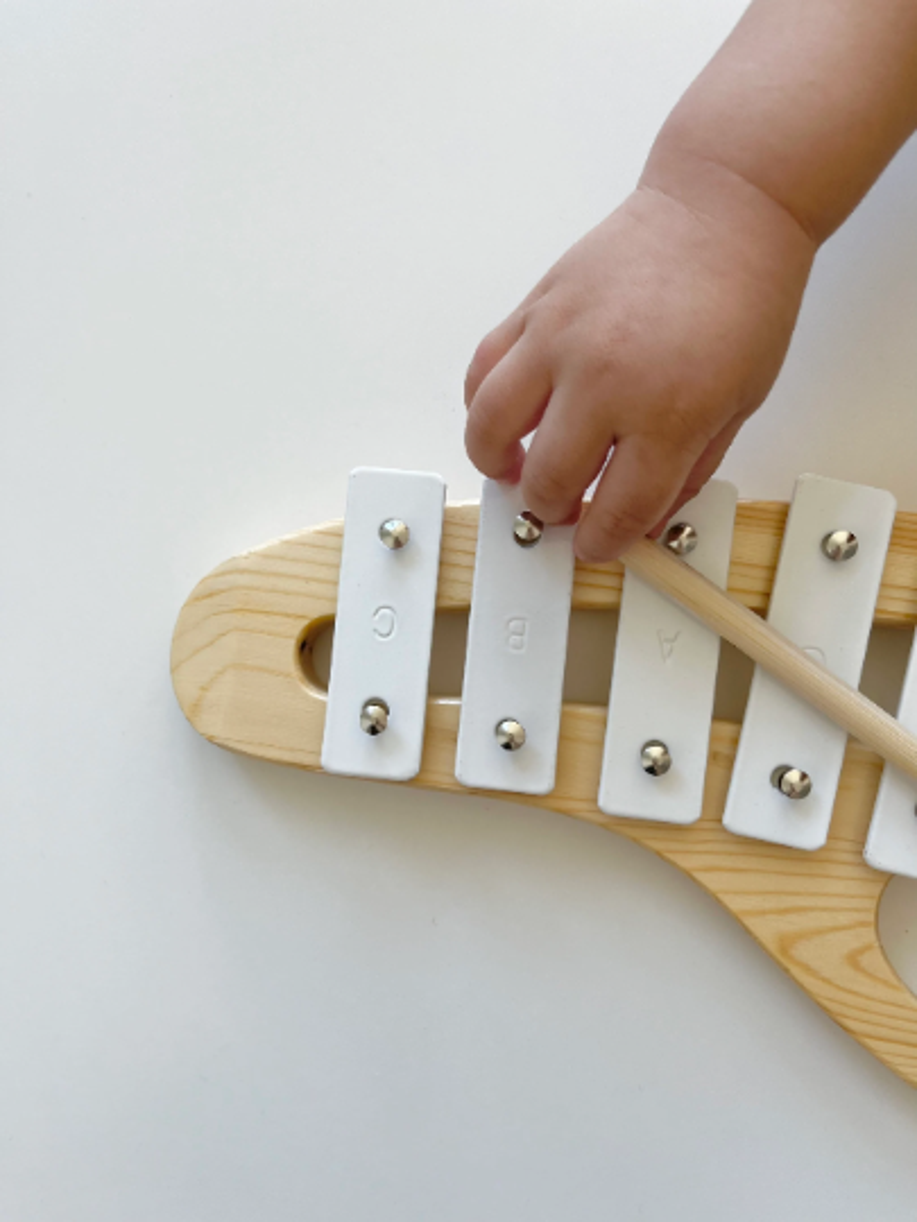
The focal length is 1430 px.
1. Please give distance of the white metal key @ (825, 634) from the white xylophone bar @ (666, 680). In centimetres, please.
approx. 3.7 cm
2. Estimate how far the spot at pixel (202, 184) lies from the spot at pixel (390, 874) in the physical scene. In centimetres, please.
approx. 17.9 cm
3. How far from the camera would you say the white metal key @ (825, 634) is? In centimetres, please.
approx. 32.1 cm
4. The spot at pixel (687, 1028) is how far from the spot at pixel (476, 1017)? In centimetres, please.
approx. 5.1 cm
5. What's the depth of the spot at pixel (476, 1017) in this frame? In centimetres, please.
approx. 35.2 cm
